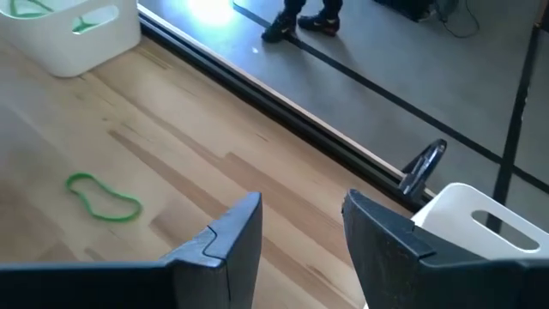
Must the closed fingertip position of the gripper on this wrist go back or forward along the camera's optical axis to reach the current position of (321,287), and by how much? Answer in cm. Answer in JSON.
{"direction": "forward", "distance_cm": 14.4}

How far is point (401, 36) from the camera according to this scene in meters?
2.138

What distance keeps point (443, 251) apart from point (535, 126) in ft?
8.059

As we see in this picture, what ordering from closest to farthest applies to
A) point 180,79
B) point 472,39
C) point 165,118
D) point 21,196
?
1. point 21,196
2. point 165,118
3. point 180,79
4. point 472,39

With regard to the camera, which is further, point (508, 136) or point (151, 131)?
point (508, 136)

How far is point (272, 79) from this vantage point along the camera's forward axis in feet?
5.373

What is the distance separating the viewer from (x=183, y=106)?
1.108 feet

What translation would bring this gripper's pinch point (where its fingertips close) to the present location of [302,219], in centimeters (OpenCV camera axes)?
(1.3, 4.8, 17.7)

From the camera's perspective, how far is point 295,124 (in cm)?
33.8

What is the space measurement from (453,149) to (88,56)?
5.752 ft

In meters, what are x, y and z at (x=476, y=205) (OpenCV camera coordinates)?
(0.175, 0.045, 0.245)

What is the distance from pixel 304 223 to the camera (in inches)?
11.19

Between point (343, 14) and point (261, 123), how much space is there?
2.163 meters

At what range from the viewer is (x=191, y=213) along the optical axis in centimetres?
26.9

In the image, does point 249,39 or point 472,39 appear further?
point 472,39

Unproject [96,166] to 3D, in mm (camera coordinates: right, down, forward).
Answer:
(-185, 12, 278)

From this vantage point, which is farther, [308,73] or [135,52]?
[308,73]

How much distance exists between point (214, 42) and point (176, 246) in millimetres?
1710

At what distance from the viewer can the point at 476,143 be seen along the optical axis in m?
1.648

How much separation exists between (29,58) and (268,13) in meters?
1.901

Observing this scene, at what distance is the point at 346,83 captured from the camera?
172.1cm

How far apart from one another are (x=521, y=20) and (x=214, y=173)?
3.634 m

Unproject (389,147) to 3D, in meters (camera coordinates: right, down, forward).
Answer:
(0.591, -0.040, 1.502)

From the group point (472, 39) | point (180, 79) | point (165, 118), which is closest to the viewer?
point (165, 118)

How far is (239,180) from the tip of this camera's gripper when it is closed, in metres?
0.196

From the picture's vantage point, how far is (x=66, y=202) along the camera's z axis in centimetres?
25.4

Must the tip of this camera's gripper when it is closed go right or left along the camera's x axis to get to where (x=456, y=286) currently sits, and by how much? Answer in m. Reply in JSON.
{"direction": "right", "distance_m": 0.020}
